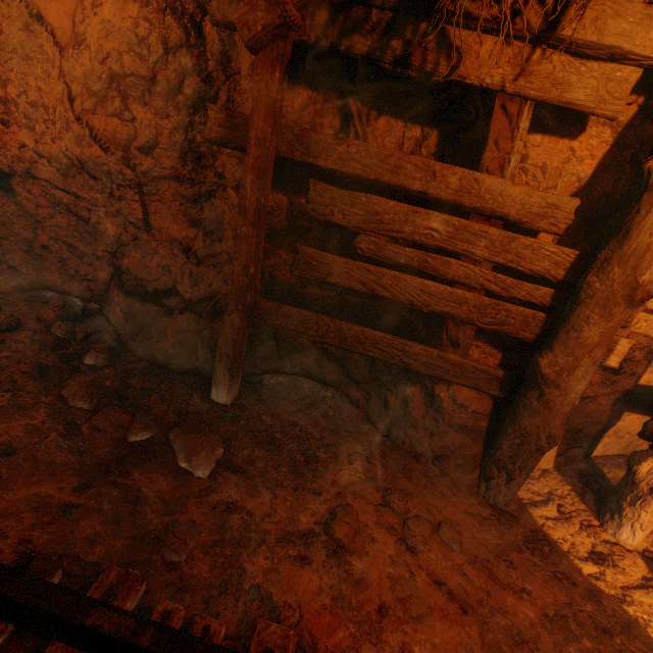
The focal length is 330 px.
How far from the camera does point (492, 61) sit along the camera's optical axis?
199 centimetres

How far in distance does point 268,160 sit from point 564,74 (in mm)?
1889

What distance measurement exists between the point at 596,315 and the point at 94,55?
171 inches

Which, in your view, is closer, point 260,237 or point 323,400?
point 260,237

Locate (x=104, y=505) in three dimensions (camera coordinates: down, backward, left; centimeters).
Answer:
(108, -197, 134)

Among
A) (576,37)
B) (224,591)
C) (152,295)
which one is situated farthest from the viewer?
(152,295)

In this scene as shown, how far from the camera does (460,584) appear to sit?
2100mm

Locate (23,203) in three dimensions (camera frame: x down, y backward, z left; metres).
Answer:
(-1.31, -3.48, 3.22)

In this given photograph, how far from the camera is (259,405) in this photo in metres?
3.15

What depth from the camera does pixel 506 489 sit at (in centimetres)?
275

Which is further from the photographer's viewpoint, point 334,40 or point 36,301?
point 36,301

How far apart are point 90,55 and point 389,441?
4.22m

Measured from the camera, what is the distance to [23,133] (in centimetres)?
316

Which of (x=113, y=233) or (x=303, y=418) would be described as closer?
(x=303, y=418)

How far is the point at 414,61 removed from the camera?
205cm

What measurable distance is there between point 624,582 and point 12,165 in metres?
6.53

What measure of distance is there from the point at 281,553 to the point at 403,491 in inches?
44.1

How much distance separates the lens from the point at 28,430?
2174mm

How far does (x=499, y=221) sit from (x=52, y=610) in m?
3.22

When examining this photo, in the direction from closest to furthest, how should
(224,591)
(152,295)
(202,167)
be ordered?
(224,591), (202,167), (152,295)

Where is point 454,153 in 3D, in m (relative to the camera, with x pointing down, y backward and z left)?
(-1.35, -2.55, -1.00)

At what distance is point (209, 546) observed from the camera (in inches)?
76.9

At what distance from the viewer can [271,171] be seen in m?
2.40
